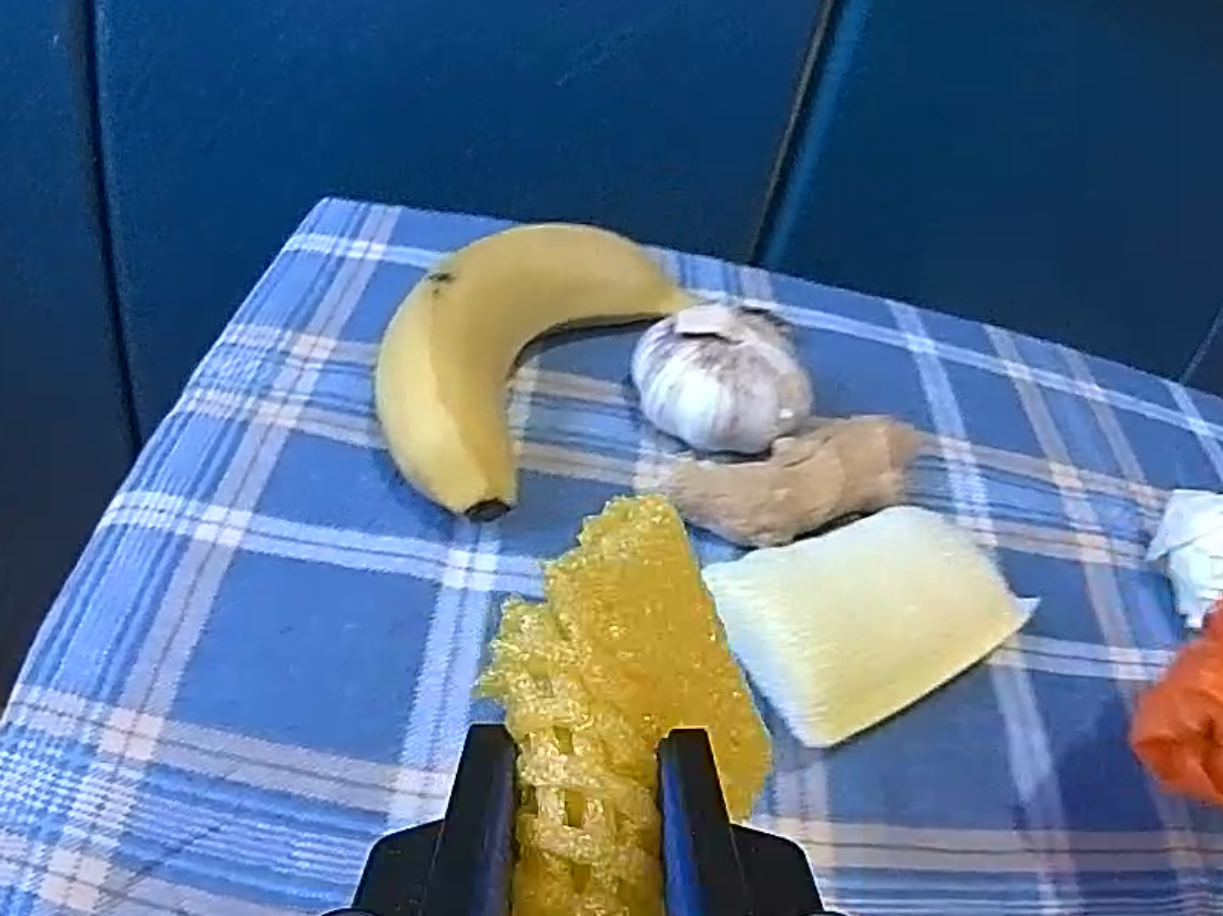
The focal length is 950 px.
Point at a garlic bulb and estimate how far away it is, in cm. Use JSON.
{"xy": [723, 379], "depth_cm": 27.7}
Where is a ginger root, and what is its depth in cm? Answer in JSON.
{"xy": [834, 468], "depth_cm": 26.8}
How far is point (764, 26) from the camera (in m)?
0.448
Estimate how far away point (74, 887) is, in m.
0.160
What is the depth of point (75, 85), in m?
0.381
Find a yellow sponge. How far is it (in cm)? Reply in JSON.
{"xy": [850, 622], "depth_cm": 22.5}
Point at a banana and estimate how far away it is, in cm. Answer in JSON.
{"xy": [459, 330], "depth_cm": 26.5}
